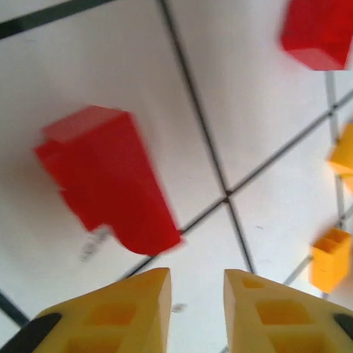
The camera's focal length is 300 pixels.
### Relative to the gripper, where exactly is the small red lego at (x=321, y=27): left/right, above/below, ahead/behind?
5.6 cm to the right / 7.3 cm up / 7.8 cm forward

